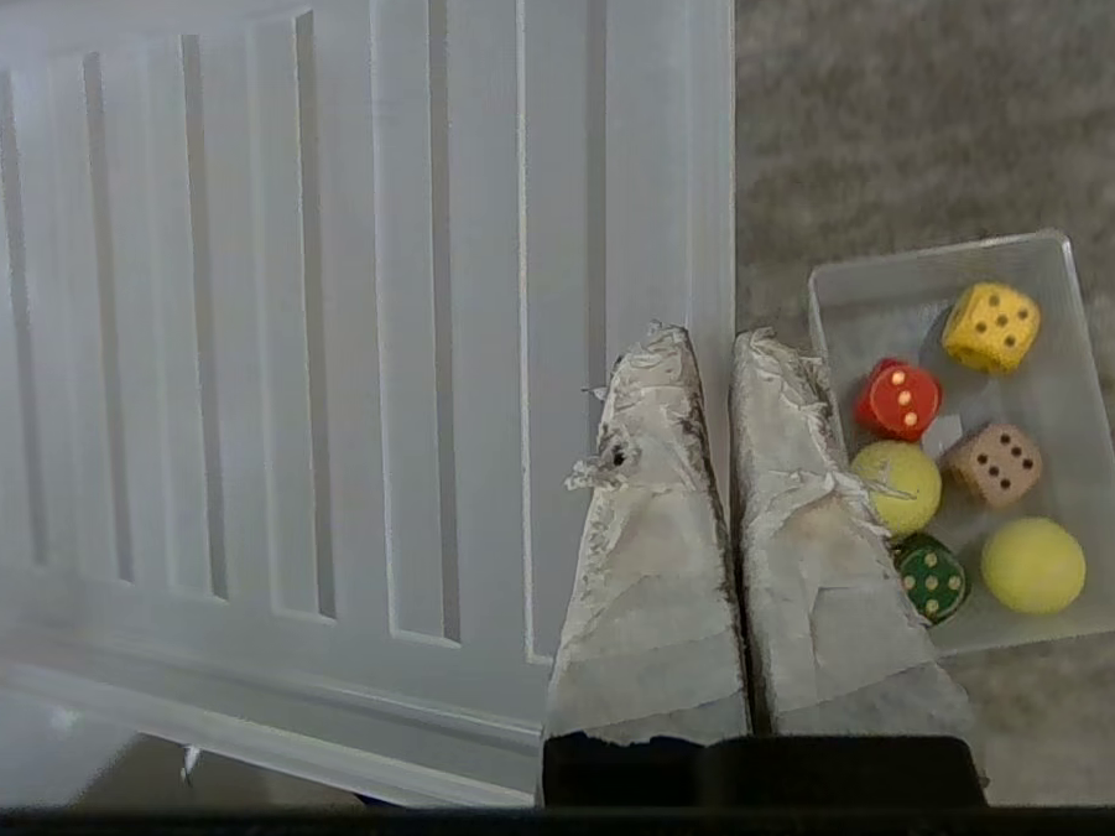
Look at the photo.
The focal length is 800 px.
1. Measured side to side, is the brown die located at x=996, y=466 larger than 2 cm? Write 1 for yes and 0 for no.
1
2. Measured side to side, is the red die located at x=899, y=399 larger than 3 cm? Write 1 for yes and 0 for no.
1
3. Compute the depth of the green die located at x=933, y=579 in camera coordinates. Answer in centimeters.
Its depth is about 54.1 cm.
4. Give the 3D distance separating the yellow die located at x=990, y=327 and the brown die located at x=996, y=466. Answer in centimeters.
9.7 cm or so.
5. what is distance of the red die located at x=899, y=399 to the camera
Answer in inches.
Close to 22.0 in.
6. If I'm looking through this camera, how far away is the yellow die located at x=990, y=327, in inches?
The depth is 22.1 in.
